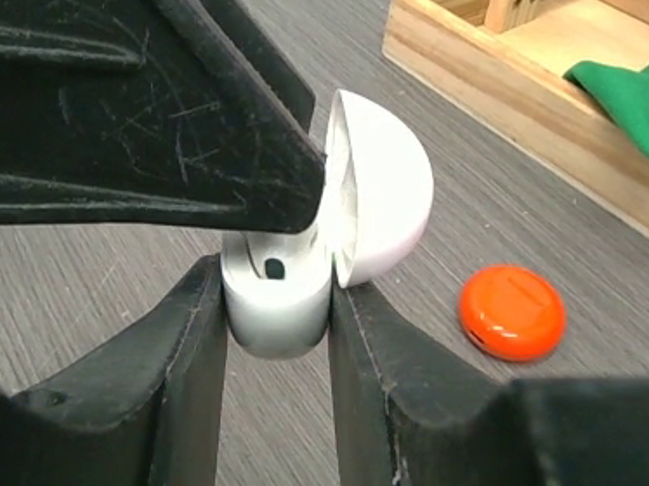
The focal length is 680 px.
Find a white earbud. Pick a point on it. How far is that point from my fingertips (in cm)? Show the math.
Where the fingertips would meet: at (277, 273), depth ≈ 14.9 cm
White earbud: at (379, 184), depth ≈ 12.1 cm
Ahead = object depth − fingertip depth = 12.1 − 14.9 = -2.8 cm
Right of the fingertips ≈ 1.8 cm
Down from the fingertips ≈ -1.9 cm
Total distance = √(ahead² + right² + down²) = √((-2.8)² + 1.8² + (-1.9)²) = 3.8 cm
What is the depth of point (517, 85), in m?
0.415
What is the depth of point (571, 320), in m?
0.339
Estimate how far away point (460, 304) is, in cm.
32.8
